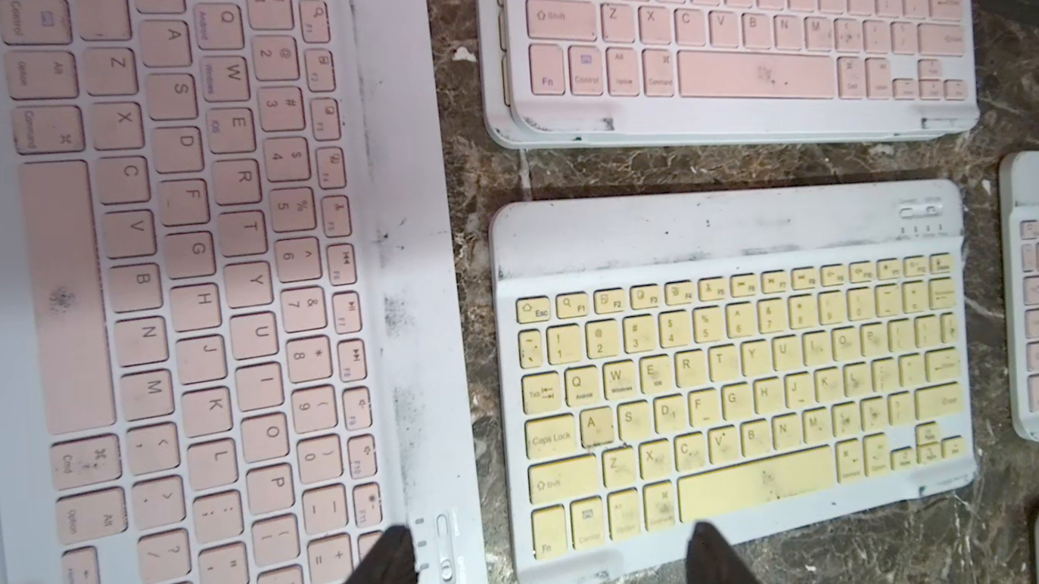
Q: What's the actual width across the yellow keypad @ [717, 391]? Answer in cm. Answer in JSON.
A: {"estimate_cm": 10.4}
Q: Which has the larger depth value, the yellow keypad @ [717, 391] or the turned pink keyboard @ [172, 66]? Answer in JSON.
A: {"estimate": "yellow keypad"}
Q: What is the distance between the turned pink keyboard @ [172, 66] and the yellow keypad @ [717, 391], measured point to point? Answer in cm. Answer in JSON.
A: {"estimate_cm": 24.4}
